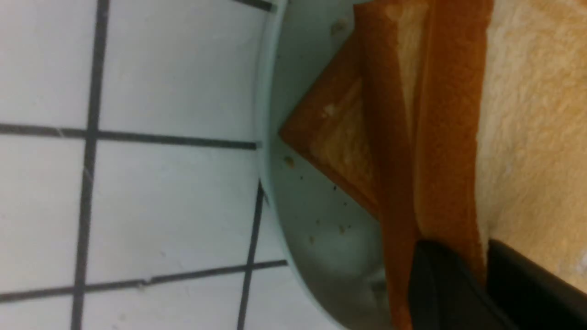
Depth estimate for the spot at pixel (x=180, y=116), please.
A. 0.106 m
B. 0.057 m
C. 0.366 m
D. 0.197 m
A
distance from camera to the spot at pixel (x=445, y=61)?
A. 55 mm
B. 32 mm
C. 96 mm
C
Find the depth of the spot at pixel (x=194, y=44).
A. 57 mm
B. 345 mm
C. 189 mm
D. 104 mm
D
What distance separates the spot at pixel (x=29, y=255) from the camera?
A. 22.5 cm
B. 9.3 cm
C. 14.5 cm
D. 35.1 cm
B
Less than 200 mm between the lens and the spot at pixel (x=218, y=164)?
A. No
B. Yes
B
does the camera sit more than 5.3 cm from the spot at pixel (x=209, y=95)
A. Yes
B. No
A
